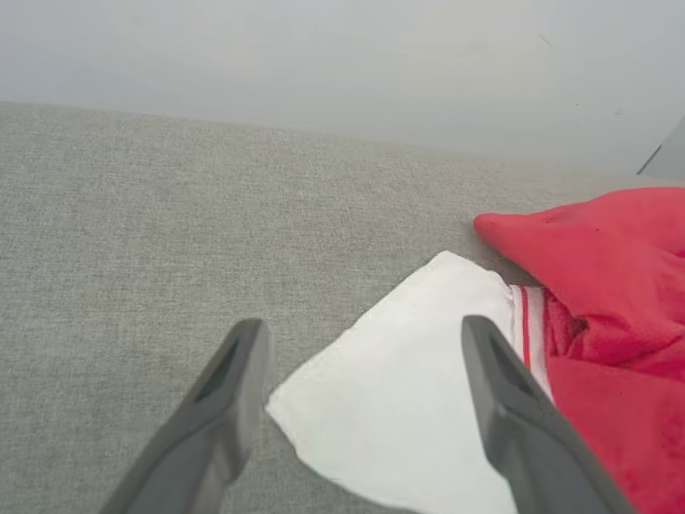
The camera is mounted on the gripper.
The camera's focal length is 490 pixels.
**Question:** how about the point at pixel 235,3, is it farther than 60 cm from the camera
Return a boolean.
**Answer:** False

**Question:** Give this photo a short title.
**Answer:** Red and white cloth on grey

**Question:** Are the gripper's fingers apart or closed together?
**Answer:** Apart

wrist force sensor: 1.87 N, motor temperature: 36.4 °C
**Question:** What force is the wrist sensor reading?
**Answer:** The wrist force sensor reads 1.87 N.

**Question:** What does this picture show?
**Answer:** Red and white fabric with a striped trim lies on a grey, cloth-like surface, with two dark gripper fingers in front.

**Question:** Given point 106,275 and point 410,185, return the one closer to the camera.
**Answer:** point 106,275

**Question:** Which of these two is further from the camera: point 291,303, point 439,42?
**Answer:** point 439,42

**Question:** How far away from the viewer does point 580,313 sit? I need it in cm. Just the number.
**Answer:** 23.4

